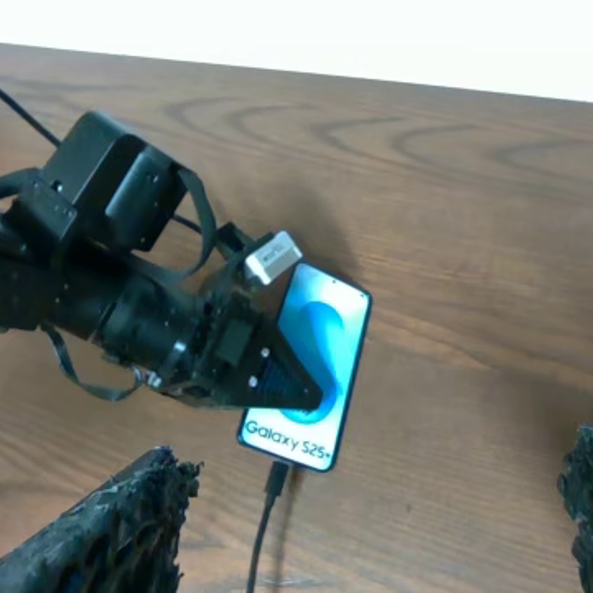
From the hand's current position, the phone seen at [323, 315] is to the left.
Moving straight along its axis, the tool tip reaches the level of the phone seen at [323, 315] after 13 in.
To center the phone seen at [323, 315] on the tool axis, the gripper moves 1 in left and 5 in down.
